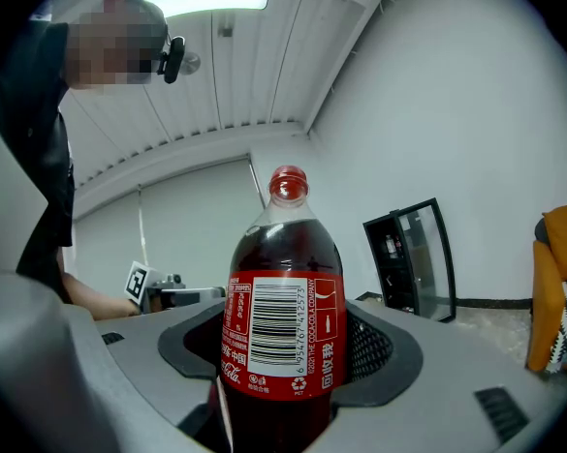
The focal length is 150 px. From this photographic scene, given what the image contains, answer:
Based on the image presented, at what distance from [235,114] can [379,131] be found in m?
1.758

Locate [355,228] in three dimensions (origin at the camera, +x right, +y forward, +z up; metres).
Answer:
(0.960, 1.846, -0.031)

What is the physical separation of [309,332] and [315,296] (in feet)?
0.067

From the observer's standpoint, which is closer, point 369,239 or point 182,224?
point 369,239

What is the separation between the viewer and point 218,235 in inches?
69.28

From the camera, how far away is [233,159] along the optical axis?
201.4cm

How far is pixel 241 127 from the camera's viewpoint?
1.844 m

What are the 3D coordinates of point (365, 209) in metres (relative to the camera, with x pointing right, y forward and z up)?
(0.991, 1.623, 0.206)

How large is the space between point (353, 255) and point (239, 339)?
6.738 ft

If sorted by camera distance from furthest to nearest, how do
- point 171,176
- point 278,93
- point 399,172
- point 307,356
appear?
point 171,176 > point 278,93 > point 399,172 > point 307,356

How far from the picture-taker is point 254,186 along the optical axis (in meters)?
1.990

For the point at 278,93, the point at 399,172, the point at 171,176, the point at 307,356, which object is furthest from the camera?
the point at 171,176

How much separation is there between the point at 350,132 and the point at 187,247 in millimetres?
2486

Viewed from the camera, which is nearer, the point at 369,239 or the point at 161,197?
the point at 369,239

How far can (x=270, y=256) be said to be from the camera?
0.084m

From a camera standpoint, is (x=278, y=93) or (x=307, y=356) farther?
(x=278, y=93)

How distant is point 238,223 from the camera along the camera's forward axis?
1841 mm

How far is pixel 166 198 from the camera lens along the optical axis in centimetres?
172.1

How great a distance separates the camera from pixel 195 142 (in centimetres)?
164.7

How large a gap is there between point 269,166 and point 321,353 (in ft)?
6.811

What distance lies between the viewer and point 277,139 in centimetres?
205.7

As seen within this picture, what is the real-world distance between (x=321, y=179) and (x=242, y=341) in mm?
2171

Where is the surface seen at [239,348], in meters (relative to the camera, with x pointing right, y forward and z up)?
(-0.025, 0.067, -0.070)
